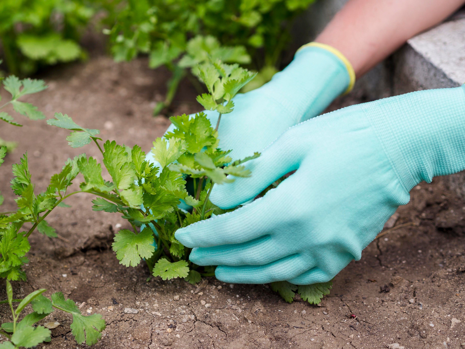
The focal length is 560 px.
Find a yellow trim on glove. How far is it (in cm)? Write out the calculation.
Location: (340, 57)
Opposite edges: (313, 41), (355, 79)
Apparent size = sqrt((355 - 313)^2 + (79 - 41)^2) = 57 px
True size: about 5.2 cm
Depth = focal length * true size / apparent size = 560 * 5.2 / 57 = 51.1 cm
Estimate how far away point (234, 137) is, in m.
0.452
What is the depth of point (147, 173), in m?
0.395
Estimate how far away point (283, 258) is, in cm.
41.9
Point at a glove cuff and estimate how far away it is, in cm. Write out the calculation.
Location: (309, 83)
Opposite edges: (279, 103), (341, 59)
Apparent size = sqrt((341 - 279)^2 + (103 - 59)^2) = 76 px
True size: about 6.8 cm
Depth = focal length * true size / apparent size = 560 * 6.8 / 76 = 50.1 cm
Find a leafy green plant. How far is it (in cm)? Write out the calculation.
Location: (168, 181)
Opposite edges: (154, 274), (200, 64)
Apparent size = sqrt((200 - 154)^2 + (274 - 64)^2) = 215 px
True size: about 15.1 cm
Depth = focal length * true size / apparent size = 560 * 15.1 / 215 = 39.3 cm
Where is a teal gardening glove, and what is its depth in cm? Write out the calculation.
Location: (284, 99)
Opposite edges: (150, 159), (345, 59)
Apparent size = sqrt((345 - 150)^2 + (159 - 59)^2) = 219 px
True size: about 19.0 cm
Depth = focal length * true size / apparent size = 560 * 19.0 / 219 = 48.6 cm
